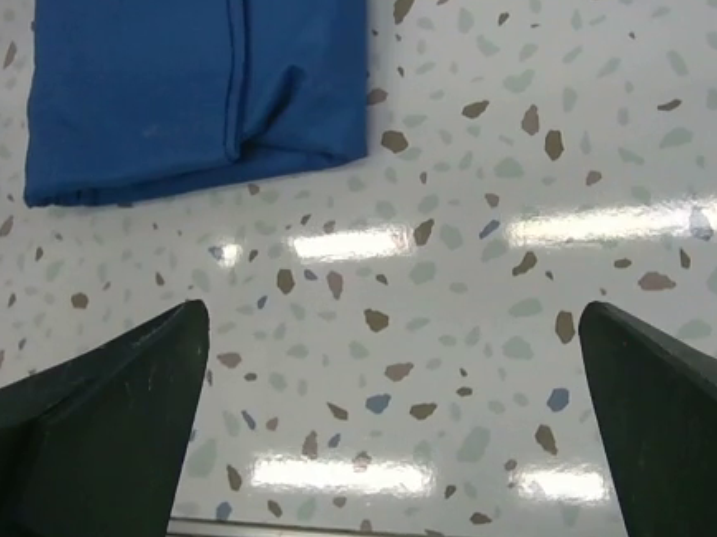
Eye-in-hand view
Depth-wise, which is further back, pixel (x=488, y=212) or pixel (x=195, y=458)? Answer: Farther: pixel (x=195, y=458)
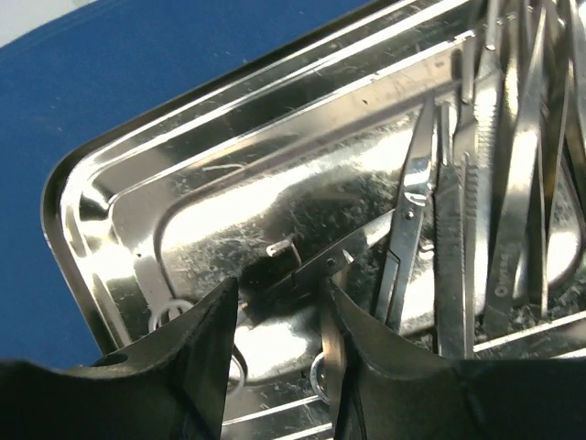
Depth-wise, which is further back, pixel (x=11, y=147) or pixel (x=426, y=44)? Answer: Farther: pixel (x=11, y=147)
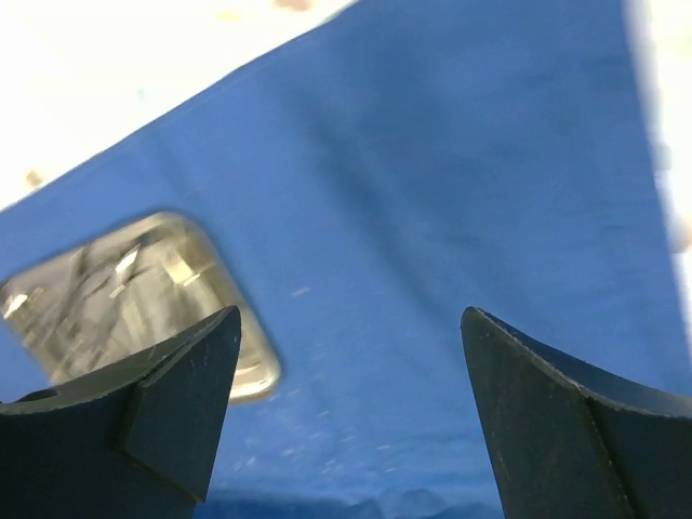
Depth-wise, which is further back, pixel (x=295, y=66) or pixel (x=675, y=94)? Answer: Farther: pixel (x=295, y=66)
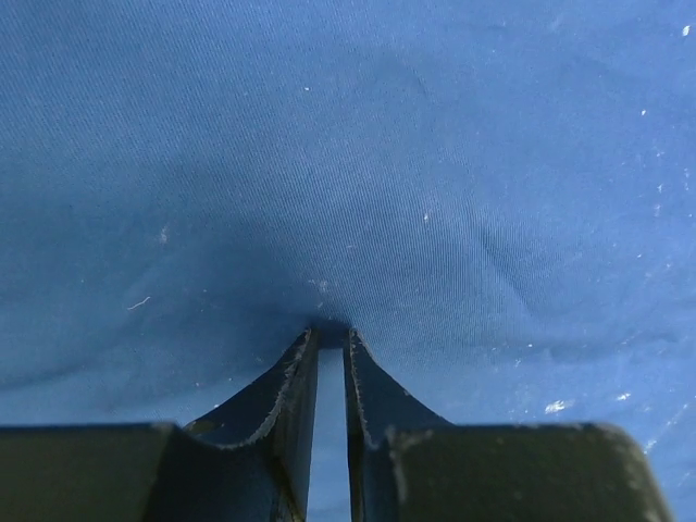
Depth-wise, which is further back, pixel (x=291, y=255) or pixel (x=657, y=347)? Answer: Farther: pixel (x=657, y=347)
